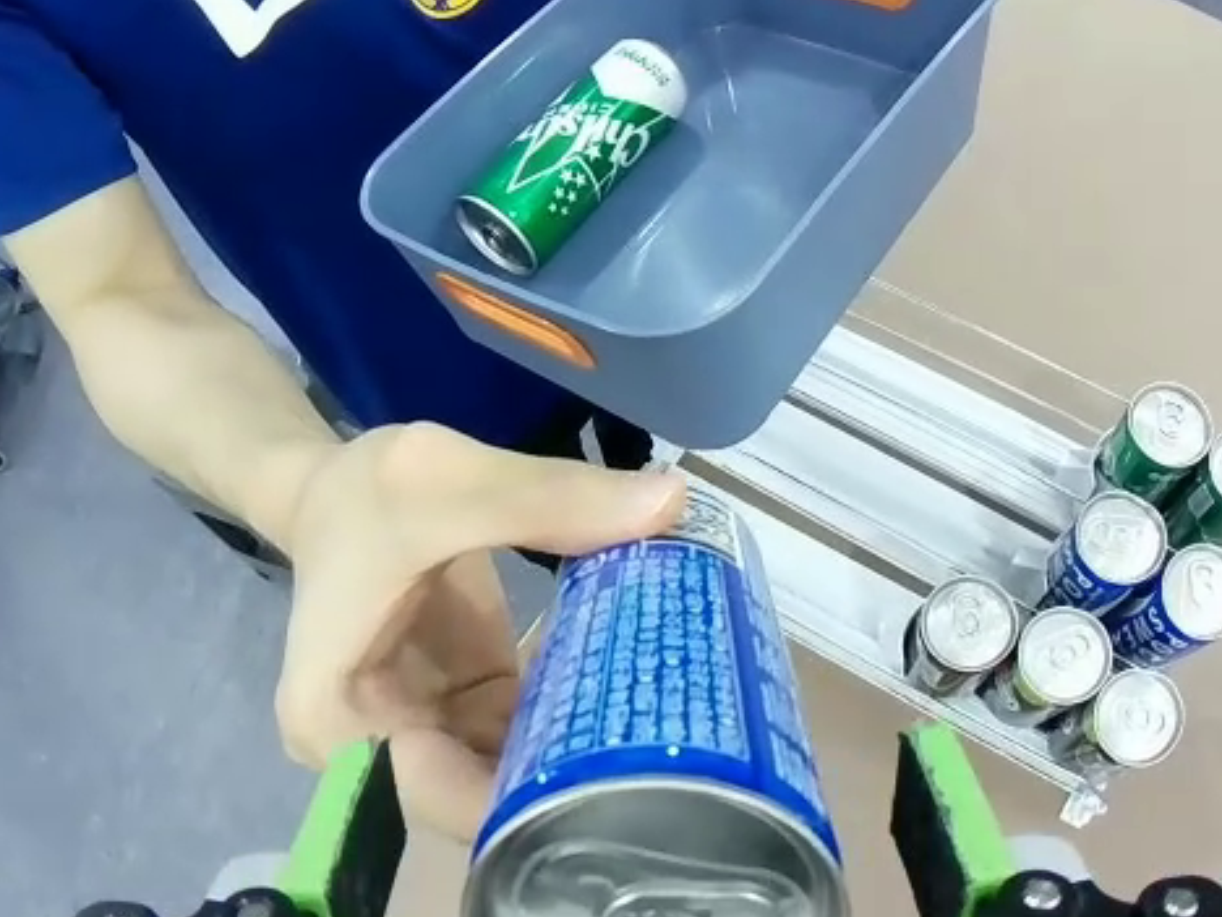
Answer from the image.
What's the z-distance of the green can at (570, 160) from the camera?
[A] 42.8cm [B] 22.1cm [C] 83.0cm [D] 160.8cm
A
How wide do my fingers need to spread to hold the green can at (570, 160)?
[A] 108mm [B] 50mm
B
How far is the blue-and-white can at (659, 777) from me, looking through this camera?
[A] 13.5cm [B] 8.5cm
A
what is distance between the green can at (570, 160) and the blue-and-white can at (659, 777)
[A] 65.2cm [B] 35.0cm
B
